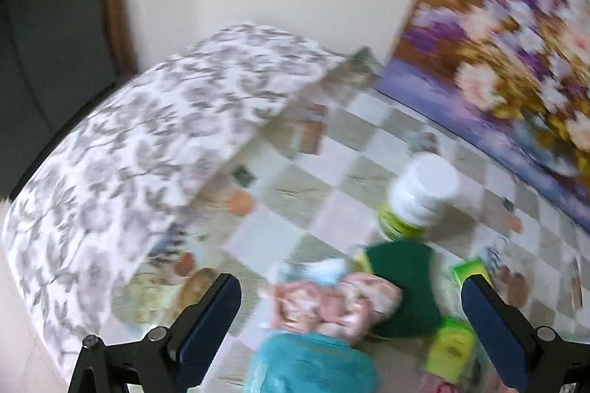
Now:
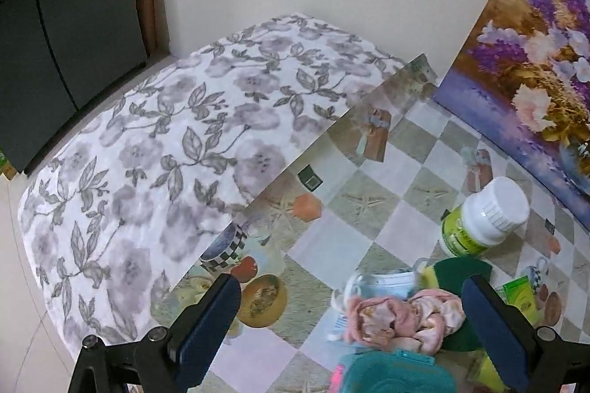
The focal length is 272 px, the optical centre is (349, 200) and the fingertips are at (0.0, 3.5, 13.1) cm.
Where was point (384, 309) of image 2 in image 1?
[304, 295]
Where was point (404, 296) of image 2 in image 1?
[333, 282]
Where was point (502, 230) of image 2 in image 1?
[432, 209]
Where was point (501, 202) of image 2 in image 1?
[424, 180]
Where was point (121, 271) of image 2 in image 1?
[87, 274]
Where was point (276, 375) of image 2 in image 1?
[218, 363]
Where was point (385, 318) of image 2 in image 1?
[306, 304]
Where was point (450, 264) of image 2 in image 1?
[385, 248]
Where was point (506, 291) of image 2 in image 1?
[454, 274]
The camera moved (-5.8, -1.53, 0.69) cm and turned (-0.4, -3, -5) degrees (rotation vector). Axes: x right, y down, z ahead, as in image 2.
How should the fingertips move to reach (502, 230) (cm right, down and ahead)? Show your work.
Match in image 1: (432, 209)
Lens distortion: too large to triangulate
Depth ≈ 21.8 cm
Right of the camera ≈ 13.9 cm
Down from the camera ≈ 2.8 cm
From the fingertips = (right, down, depth) − fingertips = (13.9, 2.8, 21.8) − (0.0, 3.5, 13.1) = (13.9, -0.7, 8.7) cm
Would the fingertips close on that exact spot? no
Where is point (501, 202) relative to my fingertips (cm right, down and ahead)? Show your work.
Match in image 1: (424, 180)
Lens distortion: too large to triangulate
Depth ≈ 21.0 cm
Right of the camera ≈ 13.2 cm
Down from the camera ≈ 0.2 cm
From the fingertips = (right, down, depth) − fingertips = (13.2, 0.2, 21.0) − (0.0, 3.5, 13.1) = (13.2, -3.3, 7.9) cm
Would the fingertips close on that exact spot? no
